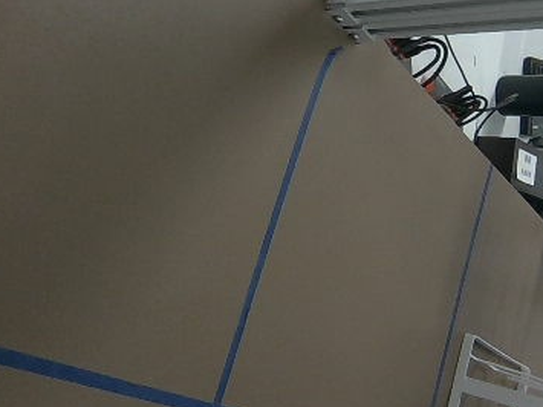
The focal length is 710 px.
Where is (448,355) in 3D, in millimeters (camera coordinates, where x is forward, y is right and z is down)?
(932, 228, 195)

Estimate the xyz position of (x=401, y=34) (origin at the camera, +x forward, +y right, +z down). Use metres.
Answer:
(0.660, 0.123, -0.159)

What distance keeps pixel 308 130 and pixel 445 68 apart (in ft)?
1.622

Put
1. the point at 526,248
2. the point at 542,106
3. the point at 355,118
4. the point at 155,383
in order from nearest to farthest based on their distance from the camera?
1. the point at 155,383
2. the point at 355,118
3. the point at 526,248
4. the point at 542,106

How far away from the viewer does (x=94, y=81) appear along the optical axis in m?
0.483

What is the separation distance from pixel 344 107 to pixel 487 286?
0.432 meters

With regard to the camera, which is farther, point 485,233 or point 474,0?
point 485,233

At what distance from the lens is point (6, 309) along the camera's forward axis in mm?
454

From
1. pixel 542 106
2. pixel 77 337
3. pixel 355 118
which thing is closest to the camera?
pixel 77 337

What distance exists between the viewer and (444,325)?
0.914 m

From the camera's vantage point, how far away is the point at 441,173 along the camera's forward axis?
0.873 m

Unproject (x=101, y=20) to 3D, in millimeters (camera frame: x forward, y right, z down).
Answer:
(482, -117, -126)

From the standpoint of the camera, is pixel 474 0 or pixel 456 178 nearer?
pixel 474 0

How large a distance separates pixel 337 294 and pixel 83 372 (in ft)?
0.983

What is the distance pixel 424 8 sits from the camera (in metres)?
0.607

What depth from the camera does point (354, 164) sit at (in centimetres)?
73.0

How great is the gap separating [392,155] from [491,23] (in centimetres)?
22.5

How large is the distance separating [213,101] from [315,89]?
13.6 centimetres

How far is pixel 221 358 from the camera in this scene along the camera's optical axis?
1.992 feet

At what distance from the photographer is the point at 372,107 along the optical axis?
745 millimetres

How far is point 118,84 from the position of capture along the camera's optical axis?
499 millimetres

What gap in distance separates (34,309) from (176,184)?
0.141m

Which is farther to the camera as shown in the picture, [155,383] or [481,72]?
[481,72]
